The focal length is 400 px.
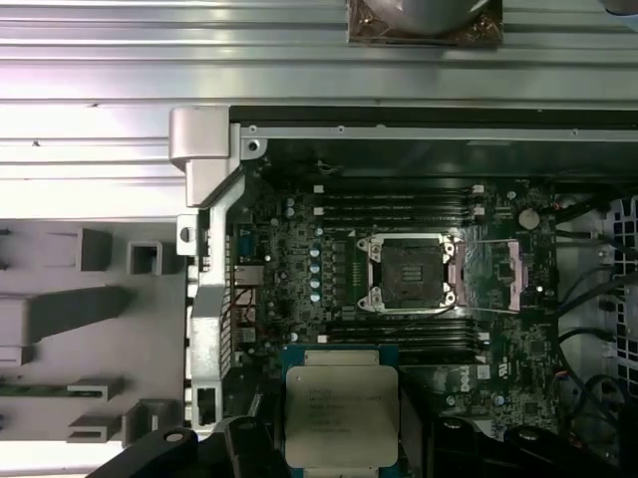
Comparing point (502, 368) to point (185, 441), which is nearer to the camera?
point (185, 441)

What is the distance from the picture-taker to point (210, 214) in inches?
9.31

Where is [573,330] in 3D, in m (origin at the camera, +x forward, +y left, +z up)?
(0.390, -0.256, -0.085)

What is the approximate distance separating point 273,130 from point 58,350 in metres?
0.32

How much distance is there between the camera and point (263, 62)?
1.304ft

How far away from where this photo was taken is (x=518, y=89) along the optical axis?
0.41 meters

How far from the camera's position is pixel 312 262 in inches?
14.59

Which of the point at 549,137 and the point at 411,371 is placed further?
the point at 411,371

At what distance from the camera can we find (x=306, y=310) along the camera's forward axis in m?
0.37

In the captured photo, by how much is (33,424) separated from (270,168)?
1.085 feet

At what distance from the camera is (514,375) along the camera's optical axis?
375 millimetres

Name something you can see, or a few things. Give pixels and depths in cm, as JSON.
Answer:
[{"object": "socket", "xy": [411, 272], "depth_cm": 37.2}, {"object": "motherboard", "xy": [290, 250], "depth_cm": 37.2}, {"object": "cpu", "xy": [341, 412], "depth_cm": 14.9}]

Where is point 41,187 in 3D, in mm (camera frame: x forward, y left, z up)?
(384, 272, 56)

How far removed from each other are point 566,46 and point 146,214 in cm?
46.5

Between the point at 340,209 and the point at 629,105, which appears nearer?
the point at 340,209

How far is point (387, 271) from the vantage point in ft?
1.22

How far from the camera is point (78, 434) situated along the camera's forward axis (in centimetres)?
35.4

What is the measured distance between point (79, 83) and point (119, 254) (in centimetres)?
17.7
